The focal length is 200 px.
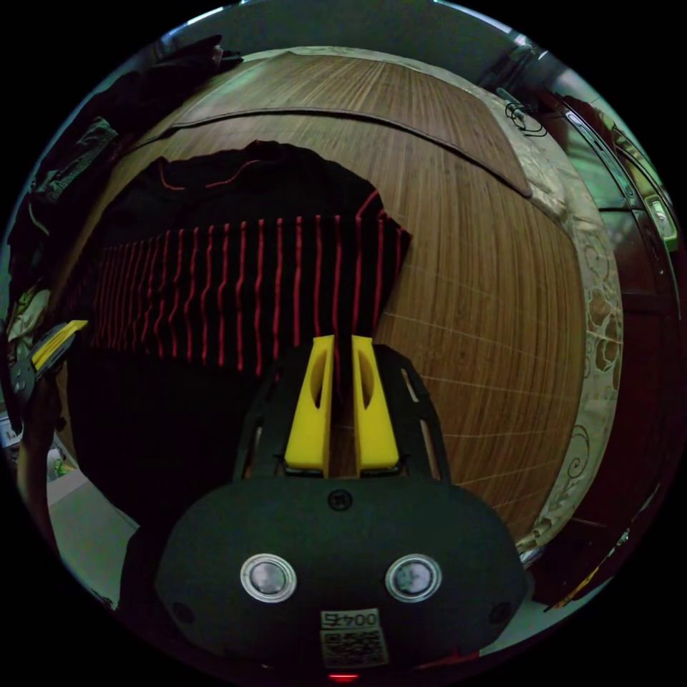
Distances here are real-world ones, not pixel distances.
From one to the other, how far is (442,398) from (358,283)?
0.576 feet

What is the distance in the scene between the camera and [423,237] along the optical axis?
0.766 feet

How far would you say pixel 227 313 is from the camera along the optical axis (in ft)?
0.653

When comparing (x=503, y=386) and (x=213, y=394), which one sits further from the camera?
(x=503, y=386)

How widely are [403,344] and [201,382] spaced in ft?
0.800

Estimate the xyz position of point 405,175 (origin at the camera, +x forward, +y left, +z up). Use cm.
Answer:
(23.0, -9.1, 26.4)

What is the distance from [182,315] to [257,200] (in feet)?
0.572

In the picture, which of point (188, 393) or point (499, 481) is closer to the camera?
point (188, 393)

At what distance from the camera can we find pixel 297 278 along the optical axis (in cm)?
20.3

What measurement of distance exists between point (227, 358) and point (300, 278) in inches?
4.76

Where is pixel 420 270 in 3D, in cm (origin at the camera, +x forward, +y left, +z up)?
(23.2, -9.4, 9.9)

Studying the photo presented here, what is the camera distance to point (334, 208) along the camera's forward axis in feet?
0.671

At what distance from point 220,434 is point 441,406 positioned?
27.8cm

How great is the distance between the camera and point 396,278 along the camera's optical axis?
22.2 centimetres

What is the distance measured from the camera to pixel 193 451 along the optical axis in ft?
0.647

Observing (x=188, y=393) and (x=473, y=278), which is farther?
(x=473, y=278)

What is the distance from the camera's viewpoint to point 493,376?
0.805 ft

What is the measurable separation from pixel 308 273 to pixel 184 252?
0.177 meters

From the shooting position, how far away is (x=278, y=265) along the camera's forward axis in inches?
7.96

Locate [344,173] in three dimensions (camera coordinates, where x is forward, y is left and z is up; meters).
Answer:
(0.208, 0.002, 0.234)

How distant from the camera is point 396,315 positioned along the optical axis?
8.91 inches
